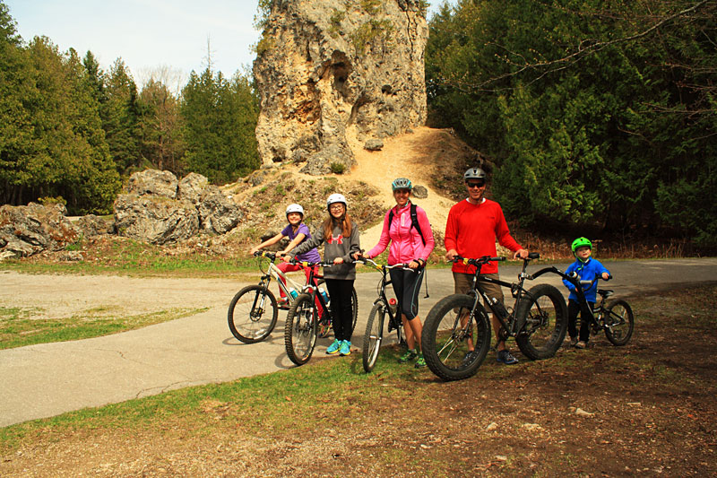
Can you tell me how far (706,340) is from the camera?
6.81 metres

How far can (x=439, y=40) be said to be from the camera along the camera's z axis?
4356cm

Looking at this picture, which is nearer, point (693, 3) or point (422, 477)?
point (422, 477)

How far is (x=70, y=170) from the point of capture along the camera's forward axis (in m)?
39.9

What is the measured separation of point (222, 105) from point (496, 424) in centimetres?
3982

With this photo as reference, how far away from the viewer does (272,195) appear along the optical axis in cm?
2698

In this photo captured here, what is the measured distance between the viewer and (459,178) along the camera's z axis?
1201 inches

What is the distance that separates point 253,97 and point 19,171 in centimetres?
2246

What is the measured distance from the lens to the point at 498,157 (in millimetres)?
28797

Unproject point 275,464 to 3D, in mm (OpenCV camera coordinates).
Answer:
(-574, 1558, 3453)

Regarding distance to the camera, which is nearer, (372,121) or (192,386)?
(192,386)

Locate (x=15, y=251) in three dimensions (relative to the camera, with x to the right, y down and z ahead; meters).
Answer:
(-13.59, 0.50, 19.77)

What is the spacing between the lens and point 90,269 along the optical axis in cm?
1731

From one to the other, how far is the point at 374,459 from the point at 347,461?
188 millimetres

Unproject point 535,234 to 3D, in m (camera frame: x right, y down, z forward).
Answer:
(8.79, -0.22, 24.77)

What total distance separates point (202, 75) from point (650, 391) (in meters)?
43.5

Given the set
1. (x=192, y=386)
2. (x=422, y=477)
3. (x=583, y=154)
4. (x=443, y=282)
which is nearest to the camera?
(x=422, y=477)

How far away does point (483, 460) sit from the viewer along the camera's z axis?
3418 mm

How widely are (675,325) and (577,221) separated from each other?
14300 millimetres

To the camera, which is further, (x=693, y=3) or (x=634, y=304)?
(x=634, y=304)

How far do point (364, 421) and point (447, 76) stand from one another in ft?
91.9

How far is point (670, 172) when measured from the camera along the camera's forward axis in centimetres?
1966

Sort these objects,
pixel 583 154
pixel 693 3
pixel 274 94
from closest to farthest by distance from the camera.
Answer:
pixel 693 3 → pixel 583 154 → pixel 274 94
